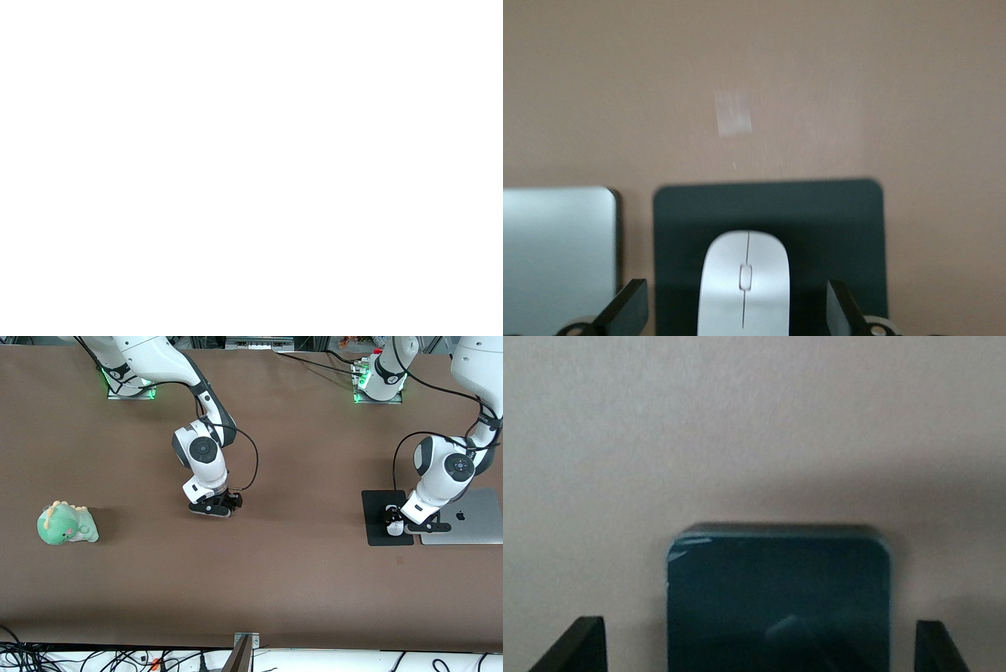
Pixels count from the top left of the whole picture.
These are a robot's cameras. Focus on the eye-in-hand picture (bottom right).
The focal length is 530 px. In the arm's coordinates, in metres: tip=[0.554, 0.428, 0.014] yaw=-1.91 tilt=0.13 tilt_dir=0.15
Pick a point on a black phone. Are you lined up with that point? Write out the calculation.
Black phone: pixel (776, 645)
Where the gripper would land: (766, 628)
Error right in the picture ≈ 0.003 m
Error up in the picture ≈ -0.005 m
Picture right, in the arm's axes = (cos(yaw), sin(yaw)) = (cos(-1.91), sin(-1.91)) = (-0.333, -0.943)
Picture up, in the arm's axes = (-sin(yaw), cos(yaw)) = (0.943, -0.333)
Move = error right · picture right + error up · picture up = 0.003 · (-0.333, -0.943) + (-0.005) · (0.943, -0.333) = (-0.006, -0.001) m
Goal = tip + move = (0.554, 0.428) + (-0.006, -0.001) = (0.548, 0.427) m
Distance to move = √((-0.006)² + (-0.001)²) = 0.006 m
Lined up (within 0.02 m)? 0.006 < 0.02, so yes
